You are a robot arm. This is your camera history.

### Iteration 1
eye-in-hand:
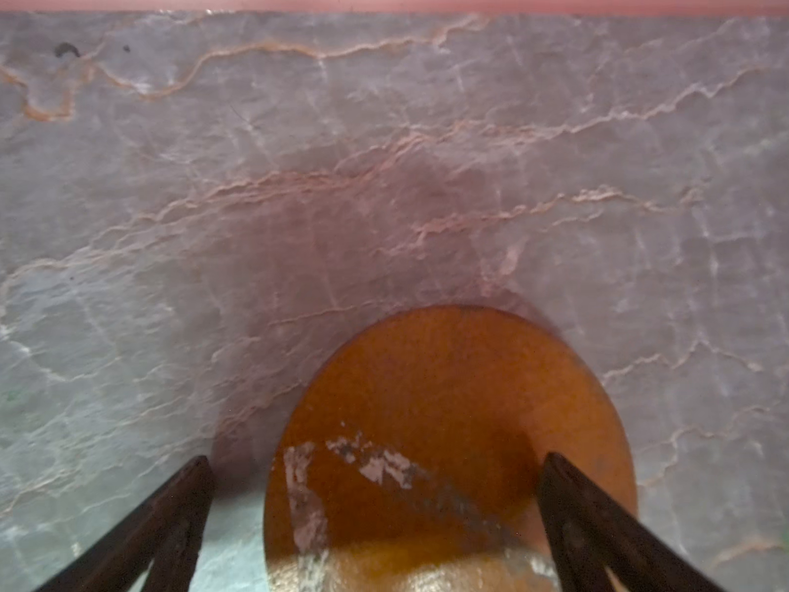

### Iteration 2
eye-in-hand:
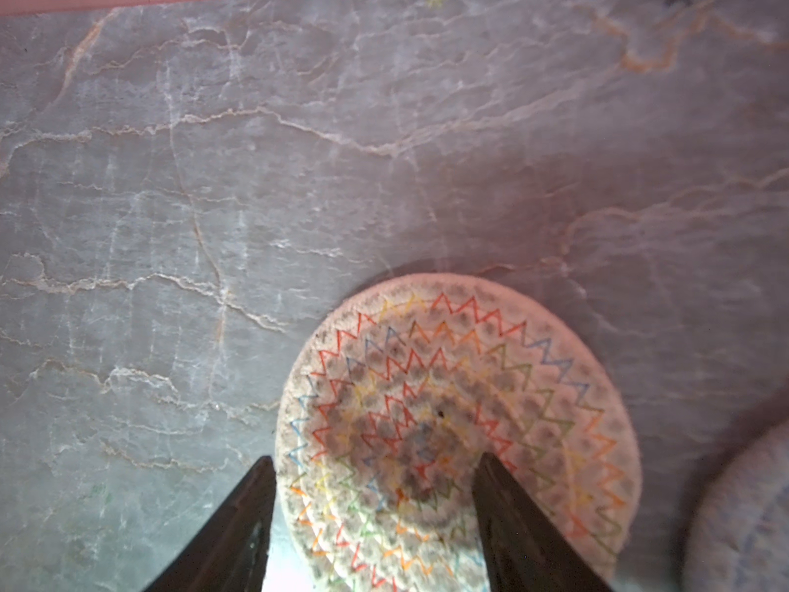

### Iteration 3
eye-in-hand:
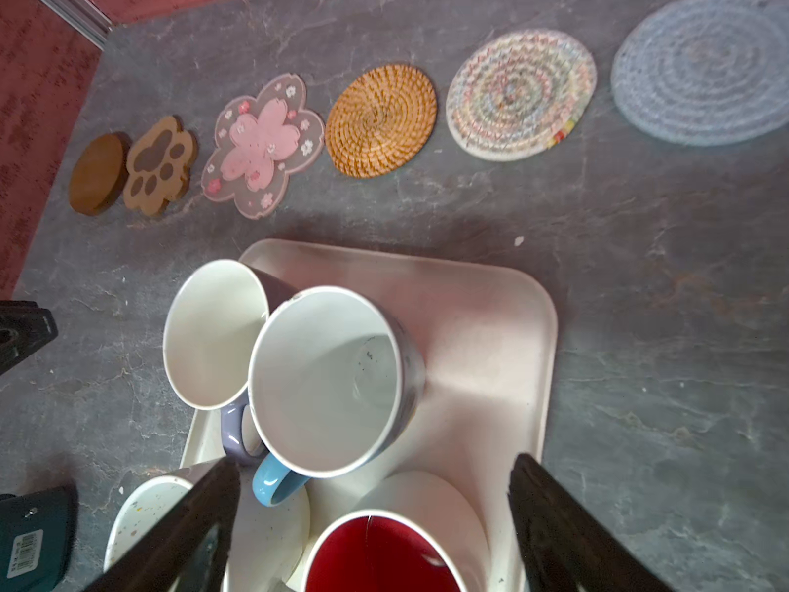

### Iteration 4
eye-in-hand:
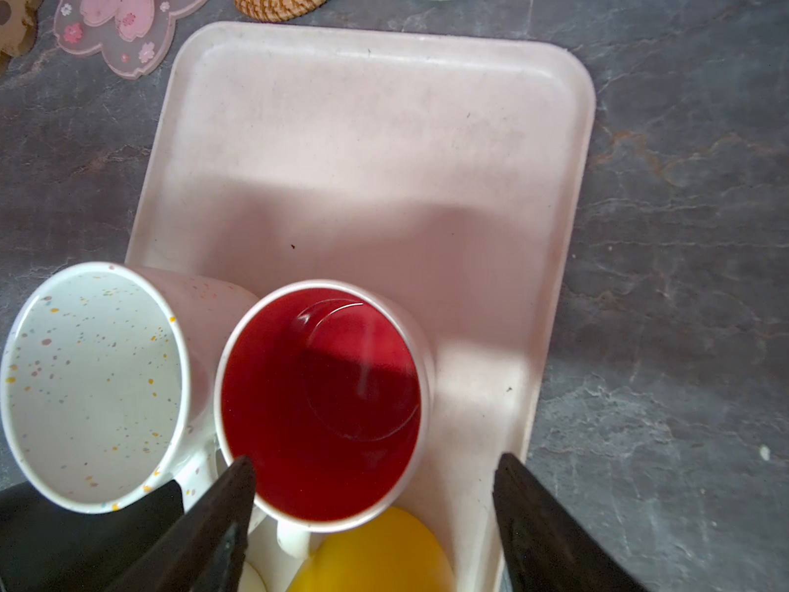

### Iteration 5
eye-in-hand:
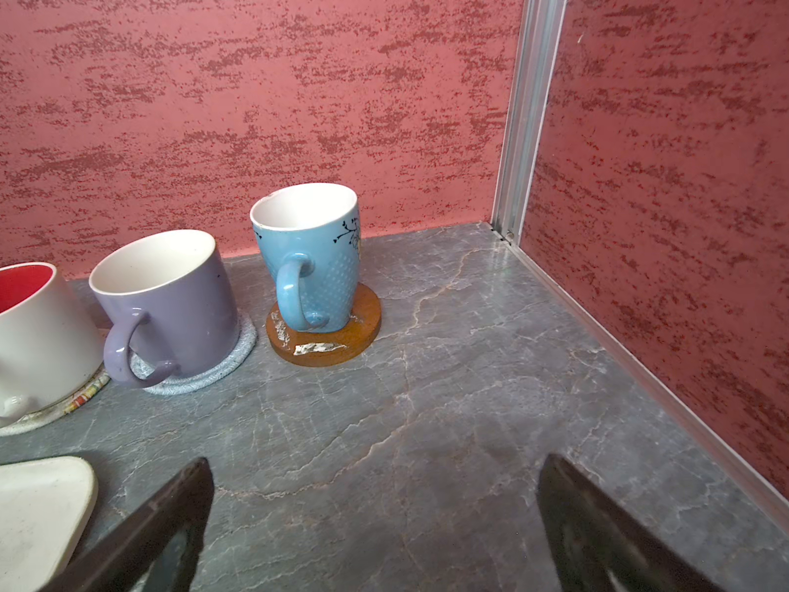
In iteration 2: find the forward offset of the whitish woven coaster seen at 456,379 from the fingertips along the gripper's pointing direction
Estimated 15 millimetres.
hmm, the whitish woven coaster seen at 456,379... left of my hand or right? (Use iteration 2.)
I'd say right.
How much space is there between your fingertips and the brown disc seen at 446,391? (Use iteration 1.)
Around 33 millimetres to the brown disc seen at 446,391.
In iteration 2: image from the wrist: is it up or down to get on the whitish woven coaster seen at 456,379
Looks like up.
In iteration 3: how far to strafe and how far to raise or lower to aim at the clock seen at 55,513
Go 305 millimetres to the left and 245 millimetres down.
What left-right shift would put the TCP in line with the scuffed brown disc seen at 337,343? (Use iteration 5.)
About 24 millimetres to the left.
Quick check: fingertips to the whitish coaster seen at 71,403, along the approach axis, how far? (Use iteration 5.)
Around 136 millimetres forward.
